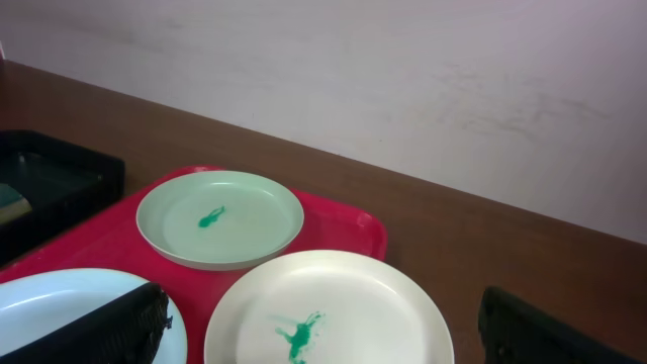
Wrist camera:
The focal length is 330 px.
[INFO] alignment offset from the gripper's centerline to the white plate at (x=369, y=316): 4.4 cm right, 16.8 cm down.
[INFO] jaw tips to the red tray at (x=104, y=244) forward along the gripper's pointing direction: 20.2 cm.
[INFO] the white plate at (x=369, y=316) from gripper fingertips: 23.0 cm.
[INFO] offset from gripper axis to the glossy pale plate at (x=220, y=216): 12.5 cm left, 13.7 cm down.
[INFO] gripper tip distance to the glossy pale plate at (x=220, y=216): 33.4 cm.
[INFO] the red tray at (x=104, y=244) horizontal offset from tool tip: 22.2 cm left.
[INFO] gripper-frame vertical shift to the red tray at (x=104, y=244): 12.6 cm down.
